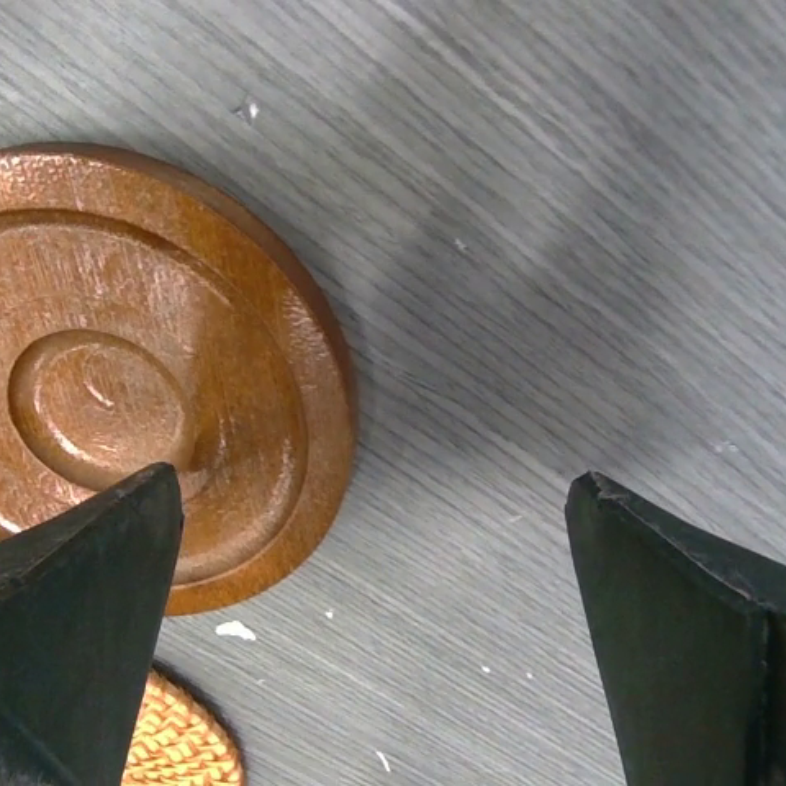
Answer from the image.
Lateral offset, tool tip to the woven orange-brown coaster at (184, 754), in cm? Left by 5.7 cm.
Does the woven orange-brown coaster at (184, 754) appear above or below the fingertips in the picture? Below.
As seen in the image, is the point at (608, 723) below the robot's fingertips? Yes.
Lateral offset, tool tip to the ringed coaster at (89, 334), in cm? Left by 5.7 cm.
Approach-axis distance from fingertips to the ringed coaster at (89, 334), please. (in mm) Approx. 20 mm.
